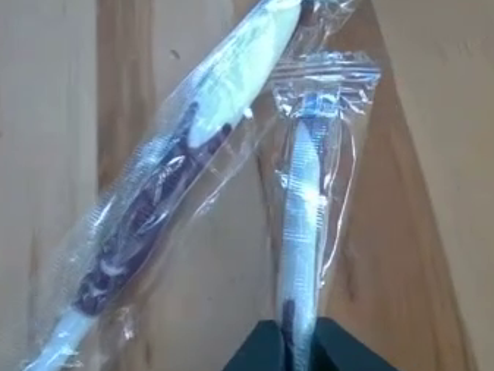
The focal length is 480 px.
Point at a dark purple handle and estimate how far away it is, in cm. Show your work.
Pixel: (131, 245)
Opposite edges: (86, 313), (191, 148)
Apparent span = √((191 − 86)² + (313 − 148)²) = 196 px
Physical span ≈ 5.1 cm
Distance = focal length × physical span / apparent span = 480 × 5.1 / 196 = 12.5 cm
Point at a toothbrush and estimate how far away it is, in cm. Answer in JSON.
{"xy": [238, 72], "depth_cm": 13.7}
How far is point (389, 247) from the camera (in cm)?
12.0
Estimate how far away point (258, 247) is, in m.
0.121
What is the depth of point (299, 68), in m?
0.141
